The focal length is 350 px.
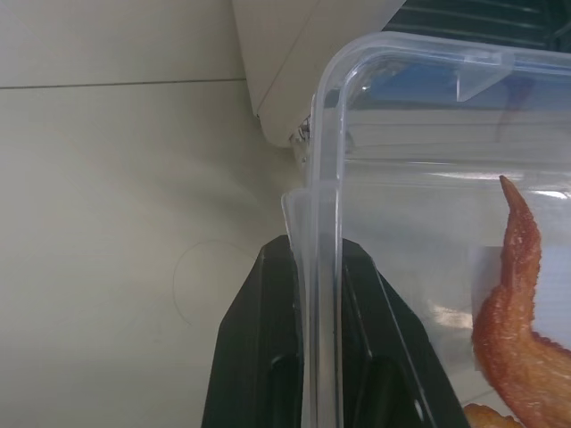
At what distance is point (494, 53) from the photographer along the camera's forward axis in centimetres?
9.5

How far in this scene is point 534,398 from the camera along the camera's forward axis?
0.334 feet

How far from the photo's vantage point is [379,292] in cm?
6.9

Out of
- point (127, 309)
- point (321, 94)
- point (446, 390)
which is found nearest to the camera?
point (446, 390)

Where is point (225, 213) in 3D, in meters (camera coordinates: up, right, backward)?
(0.001, -0.031, -0.179)

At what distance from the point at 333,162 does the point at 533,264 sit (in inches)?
3.34

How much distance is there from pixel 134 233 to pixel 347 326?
13.1 cm

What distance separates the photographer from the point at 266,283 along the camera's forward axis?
7.1 centimetres

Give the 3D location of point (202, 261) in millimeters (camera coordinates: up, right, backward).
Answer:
(-23, -40, -171)

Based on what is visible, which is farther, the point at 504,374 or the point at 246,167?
the point at 246,167

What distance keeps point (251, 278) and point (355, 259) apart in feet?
0.075

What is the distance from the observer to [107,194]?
0.167 m

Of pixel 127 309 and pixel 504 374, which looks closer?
pixel 504 374

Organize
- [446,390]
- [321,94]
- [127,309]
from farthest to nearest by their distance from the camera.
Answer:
1. [127,309]
2. [321,94]
3. [446,390]

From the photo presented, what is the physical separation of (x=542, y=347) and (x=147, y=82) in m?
0.204

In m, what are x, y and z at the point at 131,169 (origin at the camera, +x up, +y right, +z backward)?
(0.023, -0.076, -0.173)

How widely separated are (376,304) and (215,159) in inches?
5.39

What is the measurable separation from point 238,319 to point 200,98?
0.153 m

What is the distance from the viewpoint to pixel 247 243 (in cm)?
17.8

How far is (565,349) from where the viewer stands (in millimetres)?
111

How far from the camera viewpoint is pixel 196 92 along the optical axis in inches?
7.43

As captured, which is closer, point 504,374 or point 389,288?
point 389,288

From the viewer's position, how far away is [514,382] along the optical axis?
0.104m
